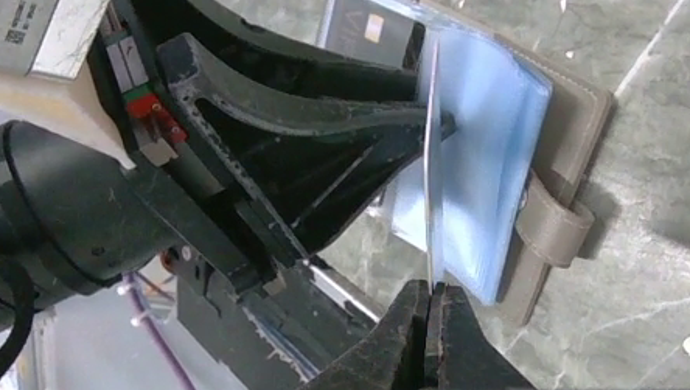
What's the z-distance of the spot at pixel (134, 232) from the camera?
Roughly 0.221 meters.
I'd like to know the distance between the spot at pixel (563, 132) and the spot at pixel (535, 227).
My estimate is 0.036 meters.
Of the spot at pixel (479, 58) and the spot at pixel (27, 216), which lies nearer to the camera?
The spot at pixel (27, 216) is nearer the lens.
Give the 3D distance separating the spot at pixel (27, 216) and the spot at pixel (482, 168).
Straight line: 0.149 meters.
